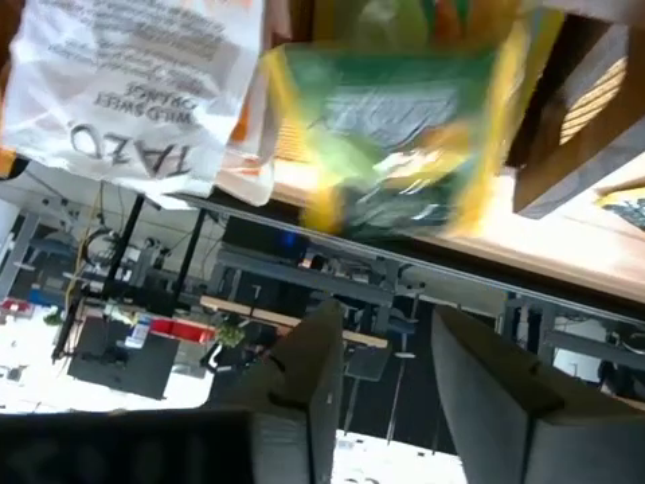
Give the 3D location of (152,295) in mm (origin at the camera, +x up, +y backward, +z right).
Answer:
(-363, -3047, -1154)

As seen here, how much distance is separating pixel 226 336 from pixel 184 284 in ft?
2.069

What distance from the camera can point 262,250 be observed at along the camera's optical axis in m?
2.566

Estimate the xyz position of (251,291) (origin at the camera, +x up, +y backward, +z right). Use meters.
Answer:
(-0.313, -2.808, -0.444)

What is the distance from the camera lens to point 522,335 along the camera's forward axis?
10.833 feet

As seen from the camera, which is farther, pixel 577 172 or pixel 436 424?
pixel 436 424

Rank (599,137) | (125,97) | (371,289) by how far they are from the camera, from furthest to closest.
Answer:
1. (371,289)
2. (125,97)
3. (599,137)

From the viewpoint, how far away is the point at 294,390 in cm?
6.3

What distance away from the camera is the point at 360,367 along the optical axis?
311.6 centimetres

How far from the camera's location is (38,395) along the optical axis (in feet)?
12.113

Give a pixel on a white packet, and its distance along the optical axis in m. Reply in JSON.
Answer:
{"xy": [135, 88], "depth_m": 0.109}

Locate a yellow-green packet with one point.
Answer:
[398,135]

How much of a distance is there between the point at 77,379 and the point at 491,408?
133.58 inches

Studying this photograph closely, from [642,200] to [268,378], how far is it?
0.821 feet

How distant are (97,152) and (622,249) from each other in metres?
0.341

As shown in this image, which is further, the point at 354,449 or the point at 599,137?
the point at 354,449

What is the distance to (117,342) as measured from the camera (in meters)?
2.901

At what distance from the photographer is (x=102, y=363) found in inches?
114.69

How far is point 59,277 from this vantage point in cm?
377.4
